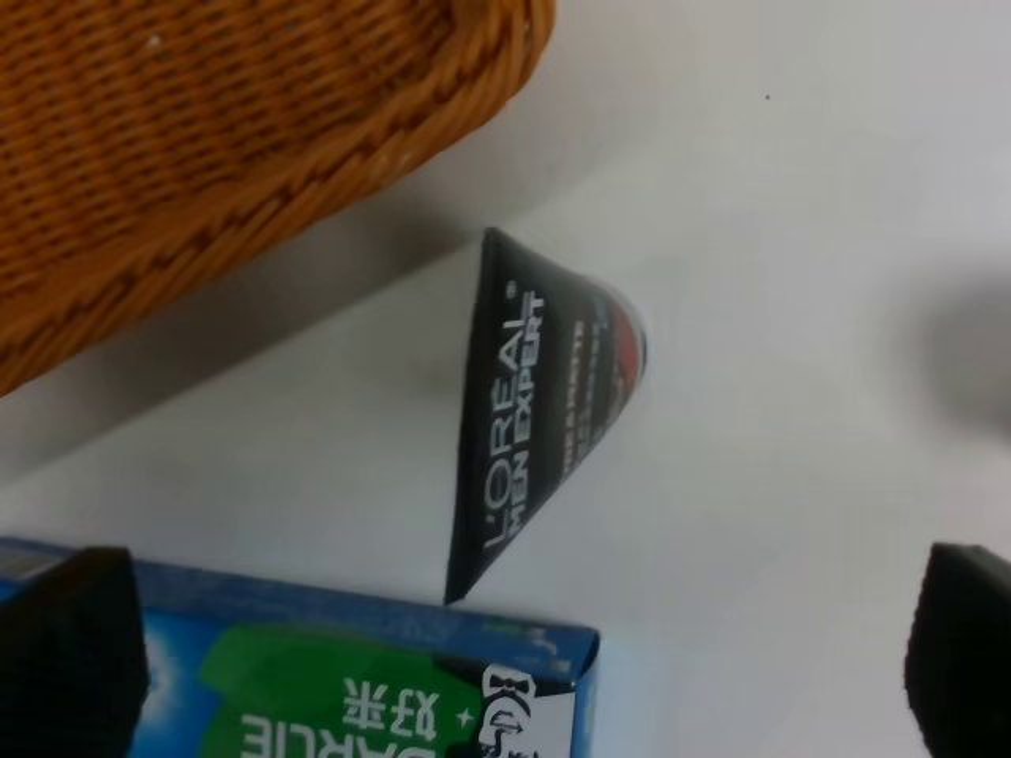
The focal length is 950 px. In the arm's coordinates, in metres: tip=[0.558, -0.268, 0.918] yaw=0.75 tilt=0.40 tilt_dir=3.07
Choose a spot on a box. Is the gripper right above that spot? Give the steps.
Box: at (348, 681)
Going straight down, the gripper lands at: (686, 420)
Offset right in the picture ≈ -0.100 m
Offset up in the picture ≈ -0.080 m
Picture right, in the arm's axes = (cos(yaw), sin(yaw)) = (cos(0.75), sin(0.75)) = (0.732, 0.682)
Picture up, in the arm's axes = (-sin(yaw), cos(yaw)) = (-0.682, 0.732)
Move = offset right × picture right + offset up × picture up = -0.100 × (0.732, 0.682) + (-0.080) × (-0.682, 0.732) = (-0.019, -0.127) m
New position = tip + move = (0.558, -0.268) + (-0.019, -0.127) = (0.539, -0.395) m
Length of the move = √((-0.019)² + (-0.127)²) = 0.128 m
Lined up (within 0.02 m)? 0.128 ≥ 0.02, so no
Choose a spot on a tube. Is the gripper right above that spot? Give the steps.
Tube: at (531, 409)
Going straight down, the gripper lands at: (686, 420)
Offset right in the picture ≈ -0.025 m
Offset up in the picture ≈ 0.016 m
Picture right, in the arm's axes = (cos(yaw), sin(yaw)) = (cos(0.75), sin(0.75)) = (0.732, 0.682)
Picture up, in the arm's axes = (-sin(yaw), cos(yaw)) = (-0.682, 0.732)
Move = offset right × picture right + offset up × picture up = -0.025 × (0.732, 0.682) + 0.016 × (-0.682, 0.732) = (-0.029, -0.005) m
New position = tip + move = (0.558, -0.268) + (-0.029, -0.005) = (0.529, -0.273) m
Length of the move = √((-0.029)² + (-0.005)²) = 0.029 m
Lined up (within 0.02 m)? 0.029 ≥ 0.02, so no
